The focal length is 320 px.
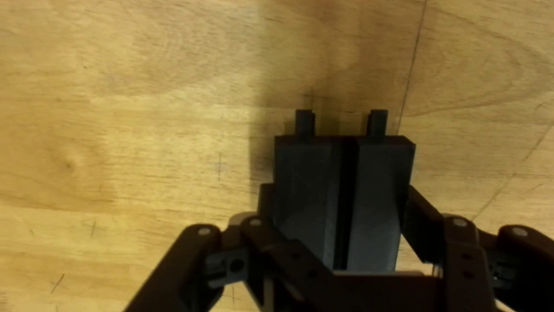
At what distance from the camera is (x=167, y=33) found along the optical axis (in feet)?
0.518

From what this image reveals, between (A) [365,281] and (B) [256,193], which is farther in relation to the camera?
(B) [256,193]

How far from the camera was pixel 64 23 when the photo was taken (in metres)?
0.158

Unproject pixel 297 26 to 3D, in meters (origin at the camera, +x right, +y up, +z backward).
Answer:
(0.009, 0.064, -0.154)

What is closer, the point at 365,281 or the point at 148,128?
the point at 365,281

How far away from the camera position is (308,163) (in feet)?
0.468

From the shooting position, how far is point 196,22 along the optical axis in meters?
0.155

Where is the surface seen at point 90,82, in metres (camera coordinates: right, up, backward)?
(-0.101, 0.040, -0.170)

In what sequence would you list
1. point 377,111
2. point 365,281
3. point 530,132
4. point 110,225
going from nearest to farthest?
point 365,281 → point 377,111 → point 530,132 → point 110,225

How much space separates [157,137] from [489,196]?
19.6cm

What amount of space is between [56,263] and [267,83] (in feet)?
0.651

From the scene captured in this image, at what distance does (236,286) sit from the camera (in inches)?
8.90

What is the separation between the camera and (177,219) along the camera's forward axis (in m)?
0.205

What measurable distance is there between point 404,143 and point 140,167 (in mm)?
148

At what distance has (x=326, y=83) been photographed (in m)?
0.164

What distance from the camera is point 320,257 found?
158 mm

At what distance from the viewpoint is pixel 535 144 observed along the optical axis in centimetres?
17.2

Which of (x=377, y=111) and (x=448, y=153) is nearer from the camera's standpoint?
(x=377, y=111)

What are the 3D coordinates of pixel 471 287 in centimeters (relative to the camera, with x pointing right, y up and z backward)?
(4.7, -3.2, -7.8)

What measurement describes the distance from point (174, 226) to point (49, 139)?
0.089m

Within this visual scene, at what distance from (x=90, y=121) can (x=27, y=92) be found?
0.035 m

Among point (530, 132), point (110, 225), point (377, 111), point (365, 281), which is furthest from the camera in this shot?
point (110, 225)

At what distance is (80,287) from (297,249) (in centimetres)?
21.6
